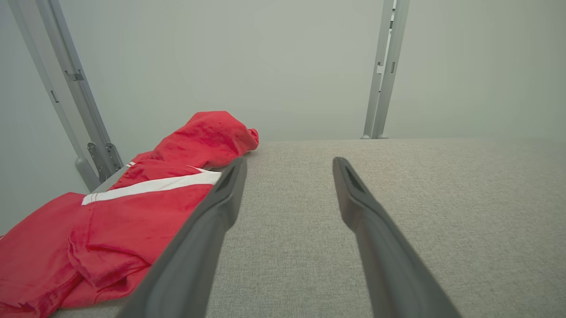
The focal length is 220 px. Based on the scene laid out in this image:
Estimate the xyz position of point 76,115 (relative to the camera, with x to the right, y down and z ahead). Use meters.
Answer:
(-0.659, -0.114, 0.673)

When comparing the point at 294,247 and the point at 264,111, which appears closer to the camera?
the point at 294,247

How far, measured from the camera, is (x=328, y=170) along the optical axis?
359mm

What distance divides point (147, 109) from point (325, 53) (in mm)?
628

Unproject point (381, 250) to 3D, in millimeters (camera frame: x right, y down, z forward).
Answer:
(30, 30, 64)

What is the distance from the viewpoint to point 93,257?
0.20 meters

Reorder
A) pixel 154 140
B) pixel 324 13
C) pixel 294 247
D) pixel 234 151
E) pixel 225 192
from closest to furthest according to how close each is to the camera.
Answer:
pixel 225 192
pixel 294 247
pixel 234 151
pixel 324 13
pixel 154 140

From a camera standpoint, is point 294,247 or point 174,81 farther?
point 174,81

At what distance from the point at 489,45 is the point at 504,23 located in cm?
7.2

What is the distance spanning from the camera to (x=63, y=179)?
60.4cm

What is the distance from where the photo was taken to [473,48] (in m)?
0.67

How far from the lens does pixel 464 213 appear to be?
26.5cm

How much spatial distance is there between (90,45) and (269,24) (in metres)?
0.56

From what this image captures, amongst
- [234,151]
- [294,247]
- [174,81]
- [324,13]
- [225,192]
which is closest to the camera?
[225,192]

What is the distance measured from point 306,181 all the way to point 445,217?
0.599 feet

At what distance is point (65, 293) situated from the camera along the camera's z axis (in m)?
0.18

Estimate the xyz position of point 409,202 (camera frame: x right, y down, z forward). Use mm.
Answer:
(172, 68, 286)

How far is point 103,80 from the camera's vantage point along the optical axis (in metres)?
0.69

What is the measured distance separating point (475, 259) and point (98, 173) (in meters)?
0.99

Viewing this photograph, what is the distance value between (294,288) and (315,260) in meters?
0.03

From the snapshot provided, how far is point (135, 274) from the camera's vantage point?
0.628 feet

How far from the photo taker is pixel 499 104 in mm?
745
